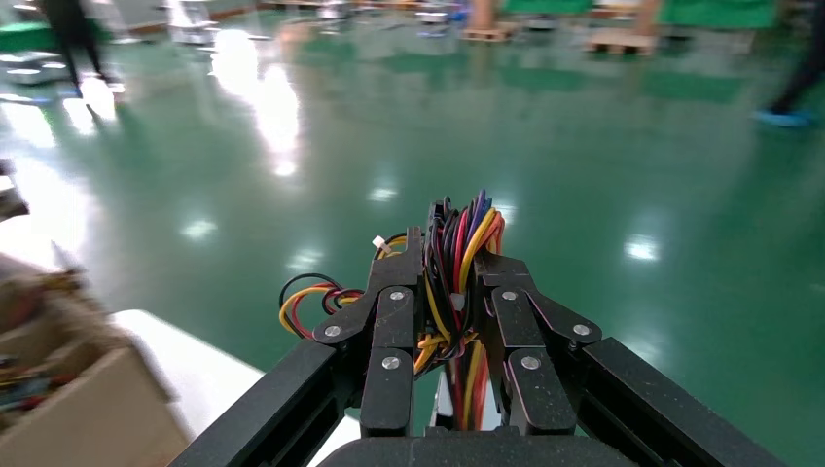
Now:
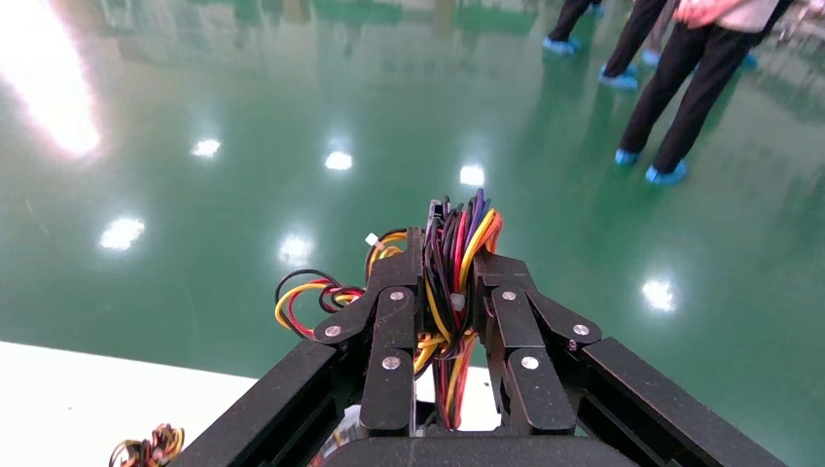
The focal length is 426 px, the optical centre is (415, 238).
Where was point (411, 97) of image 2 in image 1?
[585, 165]
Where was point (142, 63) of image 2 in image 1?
[346, 121]
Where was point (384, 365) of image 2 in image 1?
on the gripper
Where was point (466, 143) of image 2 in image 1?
[645, 219]
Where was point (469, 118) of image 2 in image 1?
[650, 192]
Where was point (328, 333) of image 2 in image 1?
on the gripper
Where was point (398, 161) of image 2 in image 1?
[566, 231]
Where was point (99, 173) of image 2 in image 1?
[302, 212]
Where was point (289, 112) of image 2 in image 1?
[463, 171]
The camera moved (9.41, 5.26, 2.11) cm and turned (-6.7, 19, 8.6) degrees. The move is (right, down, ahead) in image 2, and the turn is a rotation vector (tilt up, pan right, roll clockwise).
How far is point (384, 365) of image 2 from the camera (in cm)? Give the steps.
Match in image 1: it moves with the camera, so can't triangulate
Depth ≈ 8.8 cm
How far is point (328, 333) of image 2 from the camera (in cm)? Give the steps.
Match in image 1: it moves with the camera, so can't triangulate
Depth ≈ 10.1 cm
